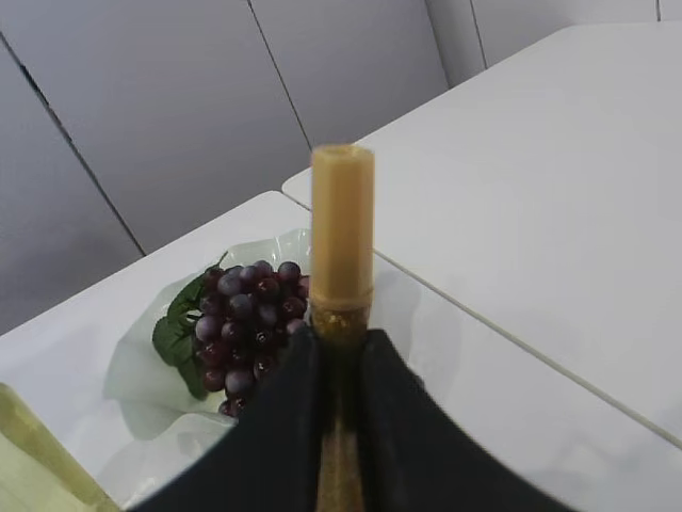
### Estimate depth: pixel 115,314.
approx. 0.60 metres

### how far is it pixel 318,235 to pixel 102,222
approx. 1.03 metres

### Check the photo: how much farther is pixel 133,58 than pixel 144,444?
approx. 0.57 metres

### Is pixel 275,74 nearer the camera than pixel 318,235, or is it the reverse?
pixel 318,235

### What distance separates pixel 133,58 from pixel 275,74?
approx. 0.28 metres

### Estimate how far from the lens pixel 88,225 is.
approx. 1.01 metres

